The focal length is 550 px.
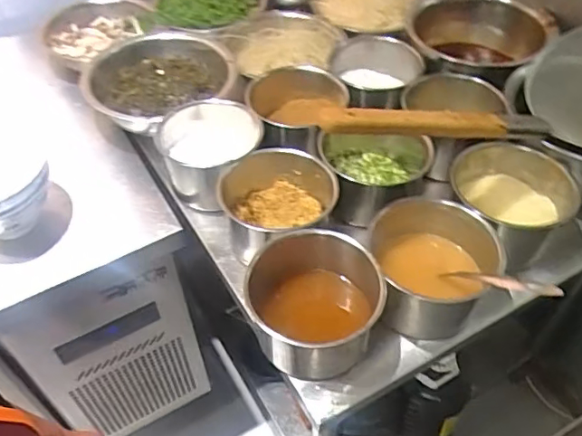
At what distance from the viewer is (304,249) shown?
746mm

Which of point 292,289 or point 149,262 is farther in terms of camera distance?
point 149,262

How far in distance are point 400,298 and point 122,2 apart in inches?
36.83

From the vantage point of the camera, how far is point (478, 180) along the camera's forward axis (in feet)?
2.972

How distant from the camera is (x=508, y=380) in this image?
4.788 ft

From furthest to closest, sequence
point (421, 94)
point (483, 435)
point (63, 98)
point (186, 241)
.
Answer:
1. point (483, 435)
2. point (63, 98)
3. point (421, 94)
4. point (186, 241)

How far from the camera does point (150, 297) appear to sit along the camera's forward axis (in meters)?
0.968

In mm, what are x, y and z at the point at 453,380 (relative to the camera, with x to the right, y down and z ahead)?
(318, 318, 1082)

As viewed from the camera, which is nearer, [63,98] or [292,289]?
[292,289]

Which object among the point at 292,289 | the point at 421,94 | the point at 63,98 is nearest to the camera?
the point at 292,289

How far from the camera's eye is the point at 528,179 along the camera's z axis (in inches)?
34.35

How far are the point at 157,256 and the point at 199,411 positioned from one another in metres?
0.733

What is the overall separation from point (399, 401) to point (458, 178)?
43.7 centimetres

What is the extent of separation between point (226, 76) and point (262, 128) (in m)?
0.188

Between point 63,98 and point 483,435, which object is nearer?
point 63,98

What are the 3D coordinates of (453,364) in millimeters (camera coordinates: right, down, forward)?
(314, 285, 1071)

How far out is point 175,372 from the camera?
119.3cm

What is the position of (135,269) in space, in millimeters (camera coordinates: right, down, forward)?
(-255, 84, 883)

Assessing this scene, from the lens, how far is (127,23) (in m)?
1.244

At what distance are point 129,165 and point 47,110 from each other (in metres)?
0.320

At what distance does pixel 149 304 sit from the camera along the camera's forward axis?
3.220ft

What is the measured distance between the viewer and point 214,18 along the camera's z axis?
1250 mm

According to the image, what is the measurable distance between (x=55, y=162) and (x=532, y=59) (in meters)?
0.907
